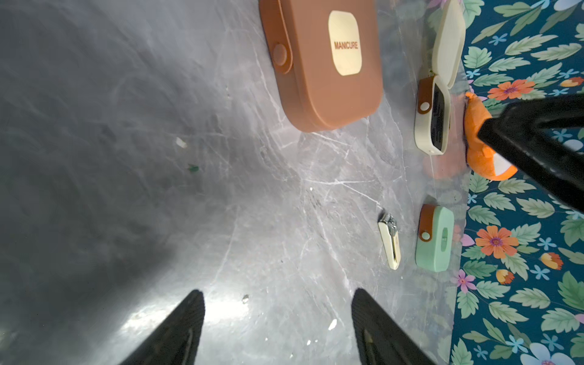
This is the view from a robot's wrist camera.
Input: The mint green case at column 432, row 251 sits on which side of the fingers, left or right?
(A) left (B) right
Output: B
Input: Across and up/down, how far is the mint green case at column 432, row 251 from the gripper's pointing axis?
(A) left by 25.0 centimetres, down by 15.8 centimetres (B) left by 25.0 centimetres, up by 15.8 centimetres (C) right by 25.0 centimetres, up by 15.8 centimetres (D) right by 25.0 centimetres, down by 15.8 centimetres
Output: D
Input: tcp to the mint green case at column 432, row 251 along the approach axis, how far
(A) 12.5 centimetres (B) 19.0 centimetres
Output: B
